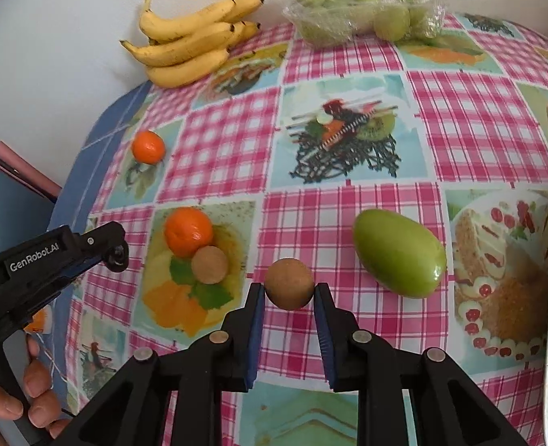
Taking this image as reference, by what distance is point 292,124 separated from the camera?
0.200 metres

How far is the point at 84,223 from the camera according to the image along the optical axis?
30.2 centimetres

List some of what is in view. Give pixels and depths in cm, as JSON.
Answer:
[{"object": "small orange", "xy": [148, 146], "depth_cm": 23.7}, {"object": "round brown fruit", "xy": [288, 284], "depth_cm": 11.5}, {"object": "green mango", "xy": [398, 258], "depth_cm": 10.2}]

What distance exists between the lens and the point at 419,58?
175 millimetres

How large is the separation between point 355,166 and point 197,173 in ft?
0.469

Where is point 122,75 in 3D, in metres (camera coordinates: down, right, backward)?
(-0.349, -0.366, -0.430)

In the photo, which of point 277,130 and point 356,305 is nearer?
point 356,305

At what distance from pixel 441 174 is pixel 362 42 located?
7.51 inches

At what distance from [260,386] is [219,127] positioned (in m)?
0.231

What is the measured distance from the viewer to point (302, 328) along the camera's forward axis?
0.446 ft

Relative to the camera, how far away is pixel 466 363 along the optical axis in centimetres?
8.9

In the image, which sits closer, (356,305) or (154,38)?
(356,305)

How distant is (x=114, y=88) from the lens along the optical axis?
0.463 meters

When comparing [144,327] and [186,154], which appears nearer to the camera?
[144,327]

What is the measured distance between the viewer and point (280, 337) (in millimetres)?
138

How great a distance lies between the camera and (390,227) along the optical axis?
0.108 metres

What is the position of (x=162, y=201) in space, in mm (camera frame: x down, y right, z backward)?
(-21, -111, -229)
